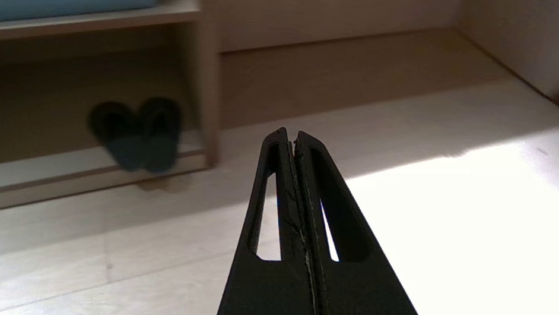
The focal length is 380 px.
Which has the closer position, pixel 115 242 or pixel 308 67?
pixel 115 242

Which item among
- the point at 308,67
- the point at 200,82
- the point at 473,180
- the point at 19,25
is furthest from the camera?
the point at 308,67

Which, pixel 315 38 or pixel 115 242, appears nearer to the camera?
pixel 115 242

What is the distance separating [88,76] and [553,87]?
1516 mm

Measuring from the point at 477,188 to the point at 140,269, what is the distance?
2.853 feet

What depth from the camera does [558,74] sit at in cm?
131.7

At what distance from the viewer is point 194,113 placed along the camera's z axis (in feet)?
3.20

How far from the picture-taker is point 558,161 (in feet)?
3.75

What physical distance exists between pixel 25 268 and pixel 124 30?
2.387ft

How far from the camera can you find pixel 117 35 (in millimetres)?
1139

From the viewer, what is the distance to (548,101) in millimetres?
1350

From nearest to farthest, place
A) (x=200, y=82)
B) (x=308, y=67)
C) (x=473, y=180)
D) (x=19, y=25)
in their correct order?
(x=19, y=25) < (x=200, y=82) < (x=473, y=180) < (x=308, y=67)

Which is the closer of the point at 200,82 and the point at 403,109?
the point at 200,82

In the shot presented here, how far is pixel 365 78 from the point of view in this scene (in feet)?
4.38

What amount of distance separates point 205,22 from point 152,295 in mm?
542

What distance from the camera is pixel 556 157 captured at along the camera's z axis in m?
1.16

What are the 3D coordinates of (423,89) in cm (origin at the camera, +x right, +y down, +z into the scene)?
(49.2, -23.4, 133.1)

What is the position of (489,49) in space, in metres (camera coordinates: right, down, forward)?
(0.824, -0.426, 1.535)

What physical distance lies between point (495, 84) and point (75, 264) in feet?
4.68

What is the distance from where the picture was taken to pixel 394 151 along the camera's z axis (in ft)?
3.63

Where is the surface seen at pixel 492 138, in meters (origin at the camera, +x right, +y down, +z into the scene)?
(0.646, -0.058, 1.187)

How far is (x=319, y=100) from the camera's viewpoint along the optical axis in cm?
123.4

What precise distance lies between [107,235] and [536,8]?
1524 millimetres
